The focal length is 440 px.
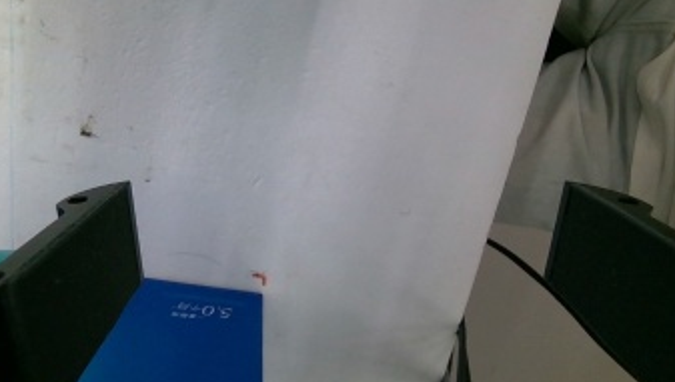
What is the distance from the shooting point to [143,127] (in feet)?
0.789

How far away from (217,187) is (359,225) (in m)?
0.093

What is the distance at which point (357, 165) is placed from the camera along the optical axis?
269 mm

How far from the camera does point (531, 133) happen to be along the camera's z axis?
0.424m

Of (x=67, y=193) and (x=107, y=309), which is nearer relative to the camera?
(x=107, y=309)

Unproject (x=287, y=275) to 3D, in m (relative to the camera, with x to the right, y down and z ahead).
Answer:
(-0.033, 0.055, 0.283)

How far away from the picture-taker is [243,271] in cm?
27.7

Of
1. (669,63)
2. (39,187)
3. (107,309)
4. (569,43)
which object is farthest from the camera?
(569,43)

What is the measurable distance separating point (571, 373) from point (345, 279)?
1.170 metres

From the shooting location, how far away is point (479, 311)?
1.073 metres

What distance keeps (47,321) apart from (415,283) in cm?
26.1

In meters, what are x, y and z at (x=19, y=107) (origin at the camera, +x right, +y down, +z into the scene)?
(-0.176, -0.047, 0.226)

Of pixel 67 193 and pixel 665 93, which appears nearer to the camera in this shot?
pixel 67 193

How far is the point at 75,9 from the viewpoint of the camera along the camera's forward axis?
0.218m

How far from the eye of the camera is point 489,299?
42.00 inches

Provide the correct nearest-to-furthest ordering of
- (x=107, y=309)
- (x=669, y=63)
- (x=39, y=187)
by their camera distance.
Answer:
(x=107, y=309), (x=39, y=187), (x=669, y=63)

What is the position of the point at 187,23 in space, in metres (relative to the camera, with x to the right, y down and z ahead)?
(-0.082, -0.091, 0.230)

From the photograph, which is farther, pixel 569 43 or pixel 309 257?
pixel 569 43

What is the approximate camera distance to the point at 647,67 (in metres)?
0.405

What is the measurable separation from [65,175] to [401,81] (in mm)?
204

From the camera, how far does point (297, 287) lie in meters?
0.286

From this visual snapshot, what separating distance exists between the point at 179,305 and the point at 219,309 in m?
0.023
